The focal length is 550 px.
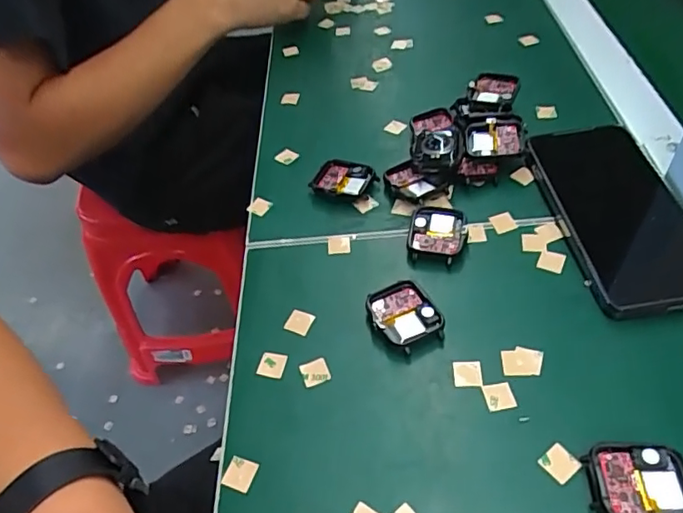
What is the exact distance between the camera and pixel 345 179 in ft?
1.407

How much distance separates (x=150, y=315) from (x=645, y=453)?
49.07 inches

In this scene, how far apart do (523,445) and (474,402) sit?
0.033m

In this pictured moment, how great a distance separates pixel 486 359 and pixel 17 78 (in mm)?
481

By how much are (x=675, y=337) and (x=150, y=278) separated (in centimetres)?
130.4

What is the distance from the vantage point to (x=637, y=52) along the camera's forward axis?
1094 millimetres

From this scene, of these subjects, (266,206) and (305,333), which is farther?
(266,206)

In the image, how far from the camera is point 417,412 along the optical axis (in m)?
0.303

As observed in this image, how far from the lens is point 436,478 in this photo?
277 mm

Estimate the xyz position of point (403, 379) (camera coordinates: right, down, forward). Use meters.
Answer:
(0.036, 0.070, 0.317)

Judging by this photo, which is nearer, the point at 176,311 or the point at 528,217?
the point at 528,217

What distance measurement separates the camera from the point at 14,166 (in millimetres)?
571

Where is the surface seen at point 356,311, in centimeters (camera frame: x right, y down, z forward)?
(1.0, 3.5, 34.8)

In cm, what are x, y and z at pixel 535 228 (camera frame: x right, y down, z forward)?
(13.4, -1.9, 38.3)

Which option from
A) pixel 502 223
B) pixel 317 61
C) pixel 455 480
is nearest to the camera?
pixel 455 480

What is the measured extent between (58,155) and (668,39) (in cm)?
108.0

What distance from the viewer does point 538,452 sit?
28.2 centimetres

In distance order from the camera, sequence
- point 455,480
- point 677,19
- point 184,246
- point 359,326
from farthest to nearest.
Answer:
1. point 677,19
2. point 184,246
3. point 359,326
4. point 455,480

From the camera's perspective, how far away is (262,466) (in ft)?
0.961

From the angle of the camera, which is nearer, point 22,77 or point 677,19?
point 22,77

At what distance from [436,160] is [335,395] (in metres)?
0.193

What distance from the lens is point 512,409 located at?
29.8 centimetres

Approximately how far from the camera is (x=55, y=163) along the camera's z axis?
0.564 m
